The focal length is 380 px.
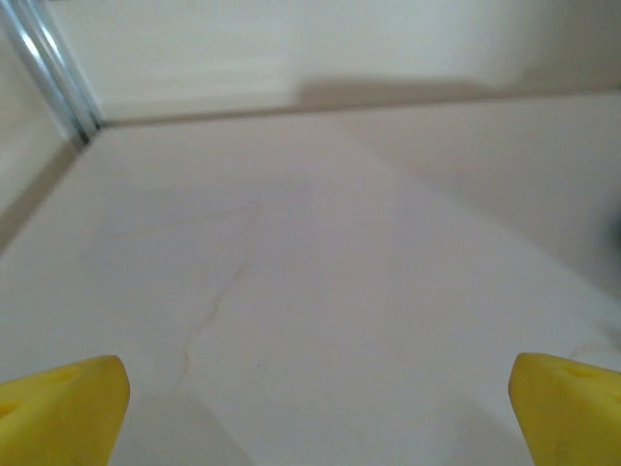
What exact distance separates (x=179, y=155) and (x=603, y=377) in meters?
0.389

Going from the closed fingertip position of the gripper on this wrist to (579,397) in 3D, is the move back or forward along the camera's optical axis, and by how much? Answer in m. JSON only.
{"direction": "back", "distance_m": 0.023}

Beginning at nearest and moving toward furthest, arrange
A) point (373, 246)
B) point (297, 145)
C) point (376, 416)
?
point (376, 416), point (373, 246), point (297, 145)

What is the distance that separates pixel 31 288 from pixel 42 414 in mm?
268

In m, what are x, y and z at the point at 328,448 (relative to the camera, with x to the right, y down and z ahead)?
(0.008, 0.108, 0.188)

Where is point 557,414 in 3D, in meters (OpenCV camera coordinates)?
(0.050, 0.037, 0.077)

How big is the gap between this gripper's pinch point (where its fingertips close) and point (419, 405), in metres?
0.131

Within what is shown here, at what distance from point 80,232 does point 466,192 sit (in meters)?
0.326

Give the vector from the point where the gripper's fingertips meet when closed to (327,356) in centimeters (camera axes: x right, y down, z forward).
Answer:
(0.8, 3.9, 12.9)

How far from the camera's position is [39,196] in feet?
1.228

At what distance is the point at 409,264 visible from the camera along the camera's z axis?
26.5 cm

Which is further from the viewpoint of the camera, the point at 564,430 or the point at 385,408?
the point at 385,408

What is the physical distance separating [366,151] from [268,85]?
157mm

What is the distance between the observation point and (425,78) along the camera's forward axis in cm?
43.3

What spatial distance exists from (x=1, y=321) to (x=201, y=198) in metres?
0.168

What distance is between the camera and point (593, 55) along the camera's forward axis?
1.349 feet

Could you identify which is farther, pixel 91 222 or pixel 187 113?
pixel 187 113

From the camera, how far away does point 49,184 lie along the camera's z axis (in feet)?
1.275

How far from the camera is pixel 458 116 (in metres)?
0.399

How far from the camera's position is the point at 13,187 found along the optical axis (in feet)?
1.204

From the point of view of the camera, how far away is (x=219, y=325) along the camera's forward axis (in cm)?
24.5

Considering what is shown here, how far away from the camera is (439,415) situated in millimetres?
194

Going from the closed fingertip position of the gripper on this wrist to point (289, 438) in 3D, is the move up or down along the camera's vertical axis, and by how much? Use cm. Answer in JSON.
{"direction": "down", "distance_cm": 7.1}

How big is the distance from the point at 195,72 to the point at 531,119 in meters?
0.366

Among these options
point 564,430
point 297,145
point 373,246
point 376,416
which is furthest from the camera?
point 297,145

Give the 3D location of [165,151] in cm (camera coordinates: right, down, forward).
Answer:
(-15.5, -8.3, 40.3)

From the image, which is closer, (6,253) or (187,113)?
(6,253)
